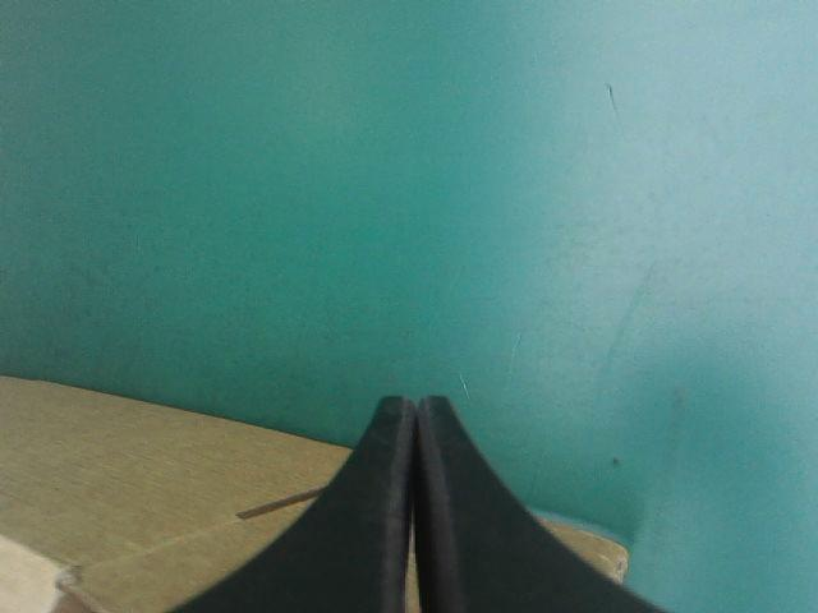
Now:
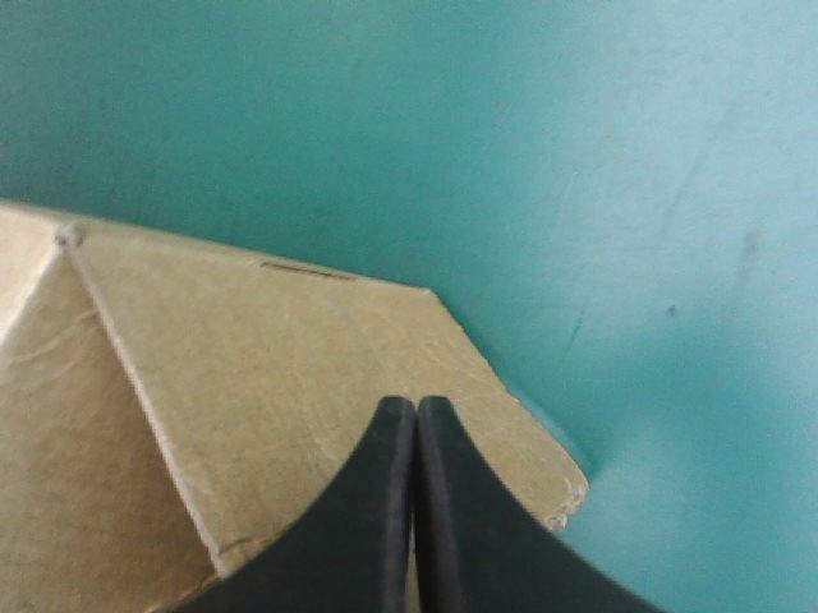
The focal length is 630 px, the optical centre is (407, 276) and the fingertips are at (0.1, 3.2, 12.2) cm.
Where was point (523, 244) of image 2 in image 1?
[480, 401]
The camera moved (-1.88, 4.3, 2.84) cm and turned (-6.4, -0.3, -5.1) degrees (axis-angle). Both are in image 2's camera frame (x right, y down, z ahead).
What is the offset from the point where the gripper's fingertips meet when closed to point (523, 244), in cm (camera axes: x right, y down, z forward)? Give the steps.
In image 1: (480, 401)
Lens distortion: small
Without the rotation = (480, 401) rotated by (6.4, 0.3, 5.1) degrees = (474, 335)
Disparity in y = 335 - 244 = 91 px
Pixels from centre = 335 - 276 = 59 px
Depth = (focal length * move down - pixels from centre * move ahead) / disparity = (630 * 4.3 - 59 * 2.84) / 91 = (2709 - 167.56) / 91 = 2541.44 / 91 = 27.9 cm
Right of the camera = (x - centre x) * depth / focal length = (523 - 407) * 27.9 / 630 = 5.1 cm
Down from the camera = (y - centre y) * depth / focal length = (244 - 276) * 27.9 / 630 = -1.4 cm
Offset = (right, down, depth) - fingertips = (5.1, -1.4, 27.9) - (0.1, 3.2, 12.2) = (5.0, -4.6, 15.7) cm
Between the fingers? no
